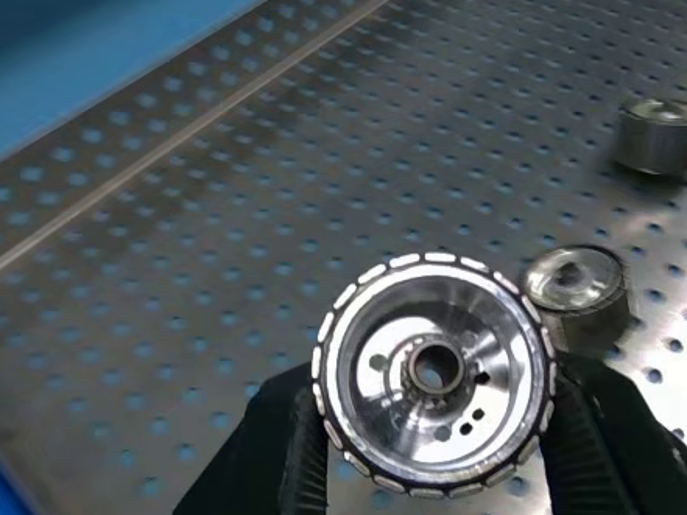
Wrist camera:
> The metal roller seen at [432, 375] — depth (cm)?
9.7 cm.
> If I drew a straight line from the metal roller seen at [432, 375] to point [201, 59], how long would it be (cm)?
28.4 cm.
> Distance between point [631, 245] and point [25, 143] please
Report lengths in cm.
27.4 cm.
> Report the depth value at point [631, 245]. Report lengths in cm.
24.8 cm.
